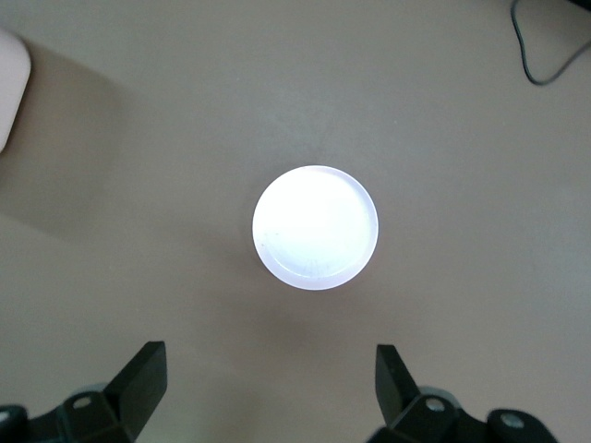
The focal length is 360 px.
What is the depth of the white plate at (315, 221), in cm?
53.1
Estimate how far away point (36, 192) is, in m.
0.548
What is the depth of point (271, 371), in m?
0.571
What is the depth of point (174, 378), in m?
0.576
